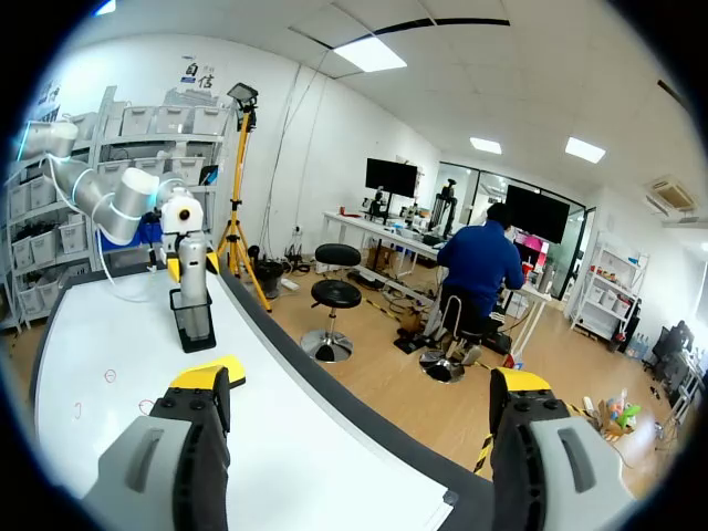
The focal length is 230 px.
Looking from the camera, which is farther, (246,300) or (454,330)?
(454,330)

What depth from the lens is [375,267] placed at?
307.8 cm

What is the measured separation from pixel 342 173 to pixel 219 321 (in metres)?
3.218

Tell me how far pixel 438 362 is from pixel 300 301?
132.7 cm

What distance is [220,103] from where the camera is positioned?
1600mm

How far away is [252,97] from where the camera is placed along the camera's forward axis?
4.143ft

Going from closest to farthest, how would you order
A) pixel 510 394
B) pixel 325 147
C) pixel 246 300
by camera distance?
pixel 510 394, pixel 246 300, pixel 325 147

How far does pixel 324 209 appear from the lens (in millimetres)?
3249

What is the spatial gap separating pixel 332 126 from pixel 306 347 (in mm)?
2844

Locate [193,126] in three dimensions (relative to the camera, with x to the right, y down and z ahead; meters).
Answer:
(-1.400, -1.211, 1.298)

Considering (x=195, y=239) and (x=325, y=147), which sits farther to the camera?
(x=325, y=147)

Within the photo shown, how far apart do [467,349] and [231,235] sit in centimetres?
205.4

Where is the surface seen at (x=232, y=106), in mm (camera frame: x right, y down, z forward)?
(-1201, -1554, 1557)

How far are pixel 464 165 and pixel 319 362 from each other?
5.704 meters

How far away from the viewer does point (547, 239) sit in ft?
4.773

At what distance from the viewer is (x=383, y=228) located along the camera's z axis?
7.314 ft

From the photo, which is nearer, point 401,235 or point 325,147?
point 401,235

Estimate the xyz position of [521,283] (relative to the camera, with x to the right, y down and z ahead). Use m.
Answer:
(1.006, 0.080, 1.197)

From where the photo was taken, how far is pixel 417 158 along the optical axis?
458.0 centimetres

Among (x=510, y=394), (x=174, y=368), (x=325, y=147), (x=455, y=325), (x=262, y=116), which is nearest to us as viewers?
(x=510, y=394)

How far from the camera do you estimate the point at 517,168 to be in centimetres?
424.6

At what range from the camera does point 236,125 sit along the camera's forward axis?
189.5 centimetres

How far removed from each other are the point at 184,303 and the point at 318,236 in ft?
10.103
